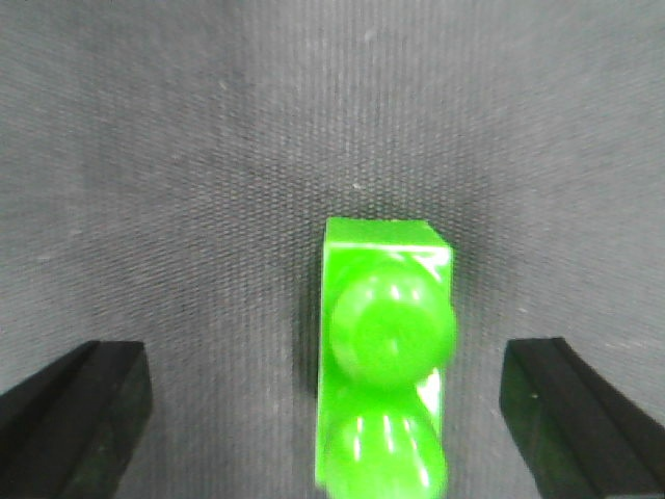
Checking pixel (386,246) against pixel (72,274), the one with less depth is pixel (386,246).
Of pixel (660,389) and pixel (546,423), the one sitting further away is pixel (660,389).
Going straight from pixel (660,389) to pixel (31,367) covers 19.5 centimetres.
